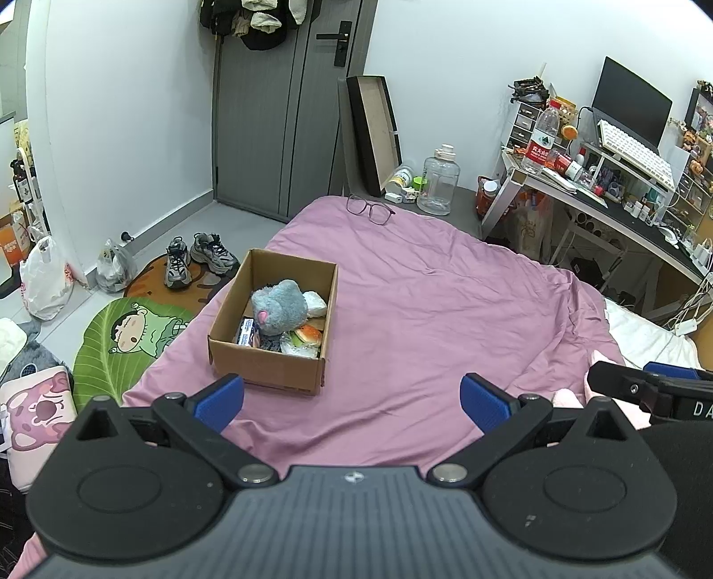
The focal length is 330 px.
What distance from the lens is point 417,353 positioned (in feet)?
1.785

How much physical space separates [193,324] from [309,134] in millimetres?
1169

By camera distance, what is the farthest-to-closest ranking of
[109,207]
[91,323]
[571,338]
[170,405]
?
[109,207] → [91,323] → [571,338] → [170,405]

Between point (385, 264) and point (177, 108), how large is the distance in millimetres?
1306

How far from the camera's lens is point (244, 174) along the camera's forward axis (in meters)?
1.623

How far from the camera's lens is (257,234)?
1590 mm

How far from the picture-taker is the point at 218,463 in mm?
60

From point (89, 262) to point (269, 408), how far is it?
1244mm

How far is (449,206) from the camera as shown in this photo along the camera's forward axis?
102.3 centimetres

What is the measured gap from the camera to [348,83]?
86.9 cm

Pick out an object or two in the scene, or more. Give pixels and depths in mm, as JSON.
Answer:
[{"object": "purple bedspread", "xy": [423, 311], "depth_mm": 627}, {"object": "cardboard box", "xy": [272, 356], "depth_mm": 405}]

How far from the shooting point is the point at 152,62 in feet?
3.079

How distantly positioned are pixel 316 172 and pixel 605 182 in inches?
49.47

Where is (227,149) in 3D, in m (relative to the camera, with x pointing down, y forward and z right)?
(-0.790, 1.564, -0.670)

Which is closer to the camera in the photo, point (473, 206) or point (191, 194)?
point (473, 206)

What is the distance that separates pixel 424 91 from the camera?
1107 millimetres

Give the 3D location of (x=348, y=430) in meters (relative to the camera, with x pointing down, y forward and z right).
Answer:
(0.182, 0.427, -0.007)

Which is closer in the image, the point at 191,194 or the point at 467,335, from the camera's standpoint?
the point at 467,335
